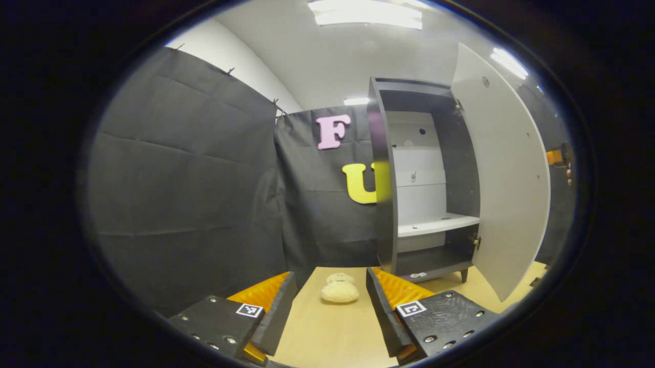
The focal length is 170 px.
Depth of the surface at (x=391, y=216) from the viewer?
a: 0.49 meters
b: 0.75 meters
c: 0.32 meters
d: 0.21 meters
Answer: a
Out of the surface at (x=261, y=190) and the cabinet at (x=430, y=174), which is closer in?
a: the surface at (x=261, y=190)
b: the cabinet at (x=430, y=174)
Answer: b
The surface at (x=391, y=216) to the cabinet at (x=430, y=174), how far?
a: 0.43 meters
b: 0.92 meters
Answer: a
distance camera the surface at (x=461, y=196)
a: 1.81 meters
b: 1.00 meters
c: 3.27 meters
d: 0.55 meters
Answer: d
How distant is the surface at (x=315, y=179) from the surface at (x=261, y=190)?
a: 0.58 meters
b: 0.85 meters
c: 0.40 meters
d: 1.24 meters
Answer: c
